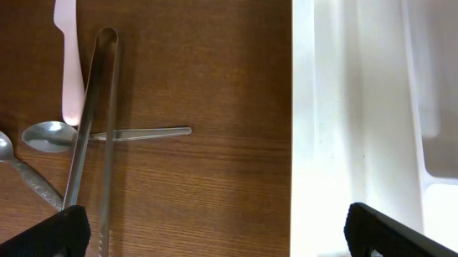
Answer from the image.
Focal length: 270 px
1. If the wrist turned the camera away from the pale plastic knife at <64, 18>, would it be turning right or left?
Right
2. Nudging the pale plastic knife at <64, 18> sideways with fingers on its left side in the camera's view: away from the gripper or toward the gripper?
Toward the gripper
